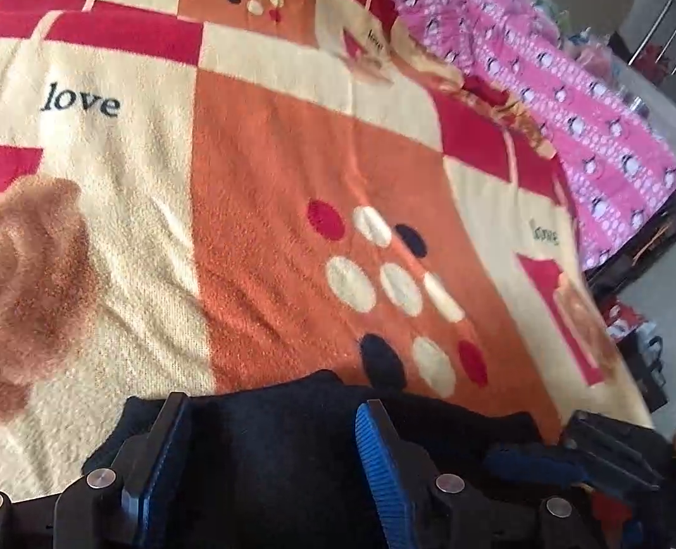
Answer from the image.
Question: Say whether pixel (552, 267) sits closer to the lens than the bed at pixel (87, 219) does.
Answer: no

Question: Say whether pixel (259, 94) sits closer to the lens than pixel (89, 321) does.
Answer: no

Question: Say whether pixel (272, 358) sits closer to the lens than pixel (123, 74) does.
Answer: yes

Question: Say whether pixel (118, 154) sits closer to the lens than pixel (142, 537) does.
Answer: no

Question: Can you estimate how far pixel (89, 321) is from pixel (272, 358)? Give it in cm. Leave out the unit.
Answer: 8.0

